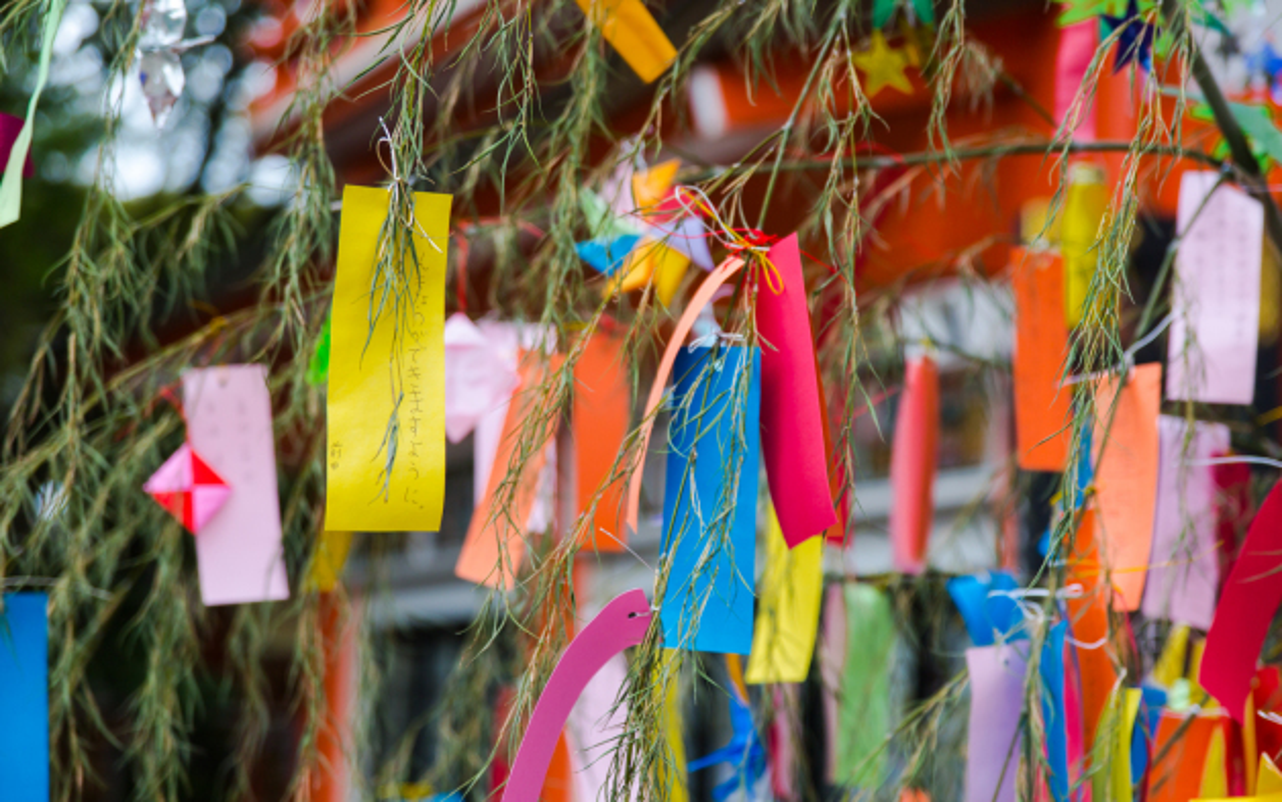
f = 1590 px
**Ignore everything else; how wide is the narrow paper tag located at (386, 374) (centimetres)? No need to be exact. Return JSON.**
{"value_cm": 6}

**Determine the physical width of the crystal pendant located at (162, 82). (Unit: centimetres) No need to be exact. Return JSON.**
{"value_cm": 3}

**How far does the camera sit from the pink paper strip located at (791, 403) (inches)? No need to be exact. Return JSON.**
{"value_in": 33}

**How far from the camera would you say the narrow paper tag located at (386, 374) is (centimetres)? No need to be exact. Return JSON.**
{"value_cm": 83}

